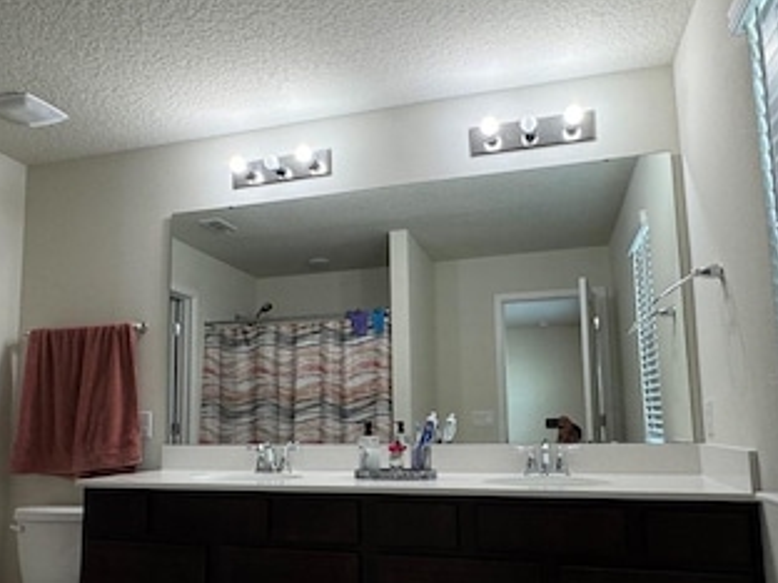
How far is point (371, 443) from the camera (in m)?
2.334
